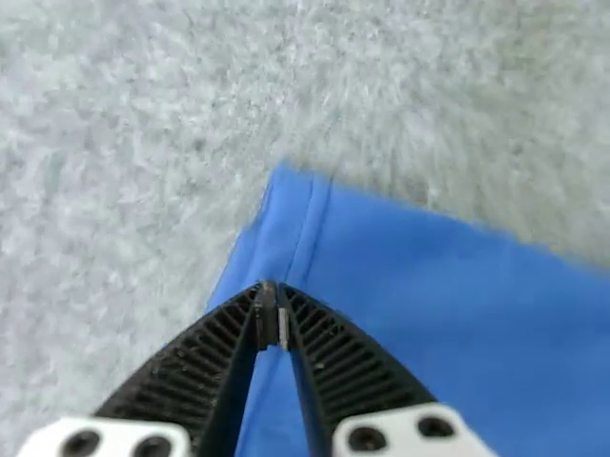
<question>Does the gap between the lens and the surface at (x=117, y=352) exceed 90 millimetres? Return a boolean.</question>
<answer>True</answer>
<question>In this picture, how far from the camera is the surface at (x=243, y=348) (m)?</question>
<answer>I'd say 0.104 metres.</answer>
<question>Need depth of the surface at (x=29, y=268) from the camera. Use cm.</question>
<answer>Maybe 14.5 centimetres.</answer>
